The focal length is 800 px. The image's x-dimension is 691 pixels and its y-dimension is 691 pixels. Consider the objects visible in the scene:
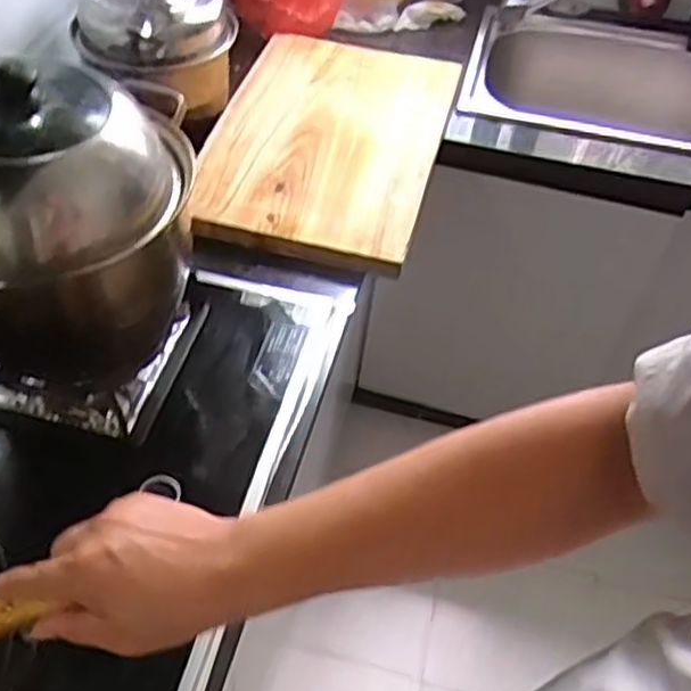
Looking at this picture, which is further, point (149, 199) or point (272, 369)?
point (272, 369)

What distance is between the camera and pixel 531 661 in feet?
4.932

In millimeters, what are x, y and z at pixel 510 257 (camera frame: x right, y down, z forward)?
(301, -160, 1505)

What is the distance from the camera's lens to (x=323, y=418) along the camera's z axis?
1.912 meters

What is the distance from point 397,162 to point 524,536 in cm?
80.9

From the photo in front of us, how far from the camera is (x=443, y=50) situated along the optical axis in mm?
1565

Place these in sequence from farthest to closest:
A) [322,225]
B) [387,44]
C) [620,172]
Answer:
[387,44], [620,172], [322,225]

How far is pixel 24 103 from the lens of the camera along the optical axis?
25.39 inches

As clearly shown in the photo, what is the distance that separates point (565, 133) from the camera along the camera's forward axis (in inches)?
51.32

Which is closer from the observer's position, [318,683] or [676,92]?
[318,683]

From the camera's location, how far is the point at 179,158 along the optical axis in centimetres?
74.7

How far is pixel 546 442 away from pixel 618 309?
4.001 feet

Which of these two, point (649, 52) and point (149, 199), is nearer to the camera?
point (149, 199)

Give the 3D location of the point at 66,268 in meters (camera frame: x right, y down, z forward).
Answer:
(-0.233, -0.064, 0.654)

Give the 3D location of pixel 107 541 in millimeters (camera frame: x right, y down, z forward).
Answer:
(-131, 108, 426)

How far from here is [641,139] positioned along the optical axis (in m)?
1.308

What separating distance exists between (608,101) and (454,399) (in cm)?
69.5

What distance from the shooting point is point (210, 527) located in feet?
1.503

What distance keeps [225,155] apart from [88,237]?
0.527 metres

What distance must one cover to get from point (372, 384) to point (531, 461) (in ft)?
4.558

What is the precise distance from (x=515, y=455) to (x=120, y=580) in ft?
0.750

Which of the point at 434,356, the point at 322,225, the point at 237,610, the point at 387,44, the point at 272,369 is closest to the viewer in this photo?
the point at 237,610

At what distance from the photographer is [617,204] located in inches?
52.52
